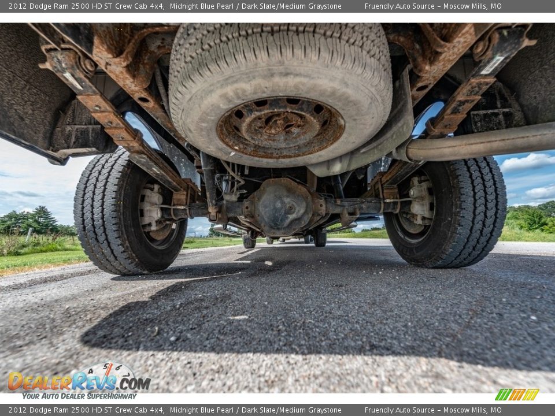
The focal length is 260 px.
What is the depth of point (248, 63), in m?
0.739
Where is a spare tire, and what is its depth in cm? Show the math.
Position in the image: (280, 91)
Endpoints: (169, 92), (391, 87)
Apparent size = sqrt((391 - 169)^2 + (92 - 87)^2) = 222 px
Real size: about 68.9 cm
Distance from the camera = focal length * real size / apparent size = 260 * 68.9 / 222 = 80.7 cm
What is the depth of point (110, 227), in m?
1.439
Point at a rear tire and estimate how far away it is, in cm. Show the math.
Position in the image: (121, 218)
Endpoints: (92, 160), (147, 273)
Apparent size = sqrt((147 - 92)^2 + (273 - 160)^2) = 126 px
Real size: about 70.8 cm
Distance from the camera = focal length * real size / apparent size = 260 * 70.8 / 126 = 146.1 cm
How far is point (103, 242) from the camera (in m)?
1.452
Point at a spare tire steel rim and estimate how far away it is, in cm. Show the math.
Position in the image: (280, 127)
Endpoints: (217, 130), (344, 125)
Apparent size = sqrt((344 - 217)^2 + (130 - 125)^2) = 127 px
Real size: about 51.8 cm
Distance from the camera = focal length * real size / apparent size = 260 * 51.8 / 127 = 106.0 cm
